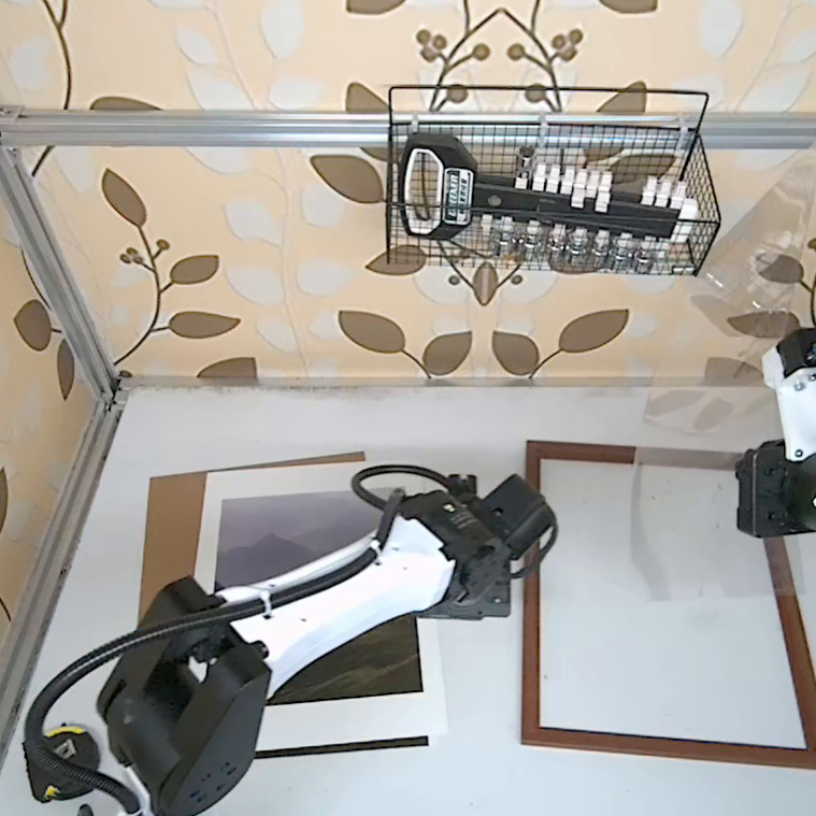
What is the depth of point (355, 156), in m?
0.974
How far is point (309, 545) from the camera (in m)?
1.045
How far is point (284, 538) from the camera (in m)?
1.048
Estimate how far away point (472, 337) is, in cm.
120.8
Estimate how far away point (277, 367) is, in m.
1.242
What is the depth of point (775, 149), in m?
0.976
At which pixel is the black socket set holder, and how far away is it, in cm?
(442, 191), 86.4 cm
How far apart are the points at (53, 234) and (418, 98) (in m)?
0.526
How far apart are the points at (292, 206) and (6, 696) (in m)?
0.704
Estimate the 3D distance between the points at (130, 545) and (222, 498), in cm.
13.3
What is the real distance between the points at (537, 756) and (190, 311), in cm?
77.9
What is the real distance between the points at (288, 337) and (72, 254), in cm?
31.4
